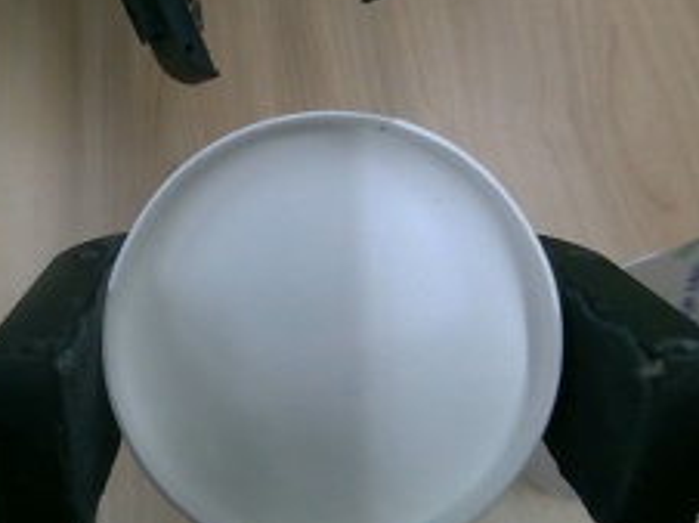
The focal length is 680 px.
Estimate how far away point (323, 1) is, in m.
0.355
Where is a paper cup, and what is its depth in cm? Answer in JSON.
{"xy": [335, 311], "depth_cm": 8.0}
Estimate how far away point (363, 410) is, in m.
0.078
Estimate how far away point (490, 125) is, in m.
0.322
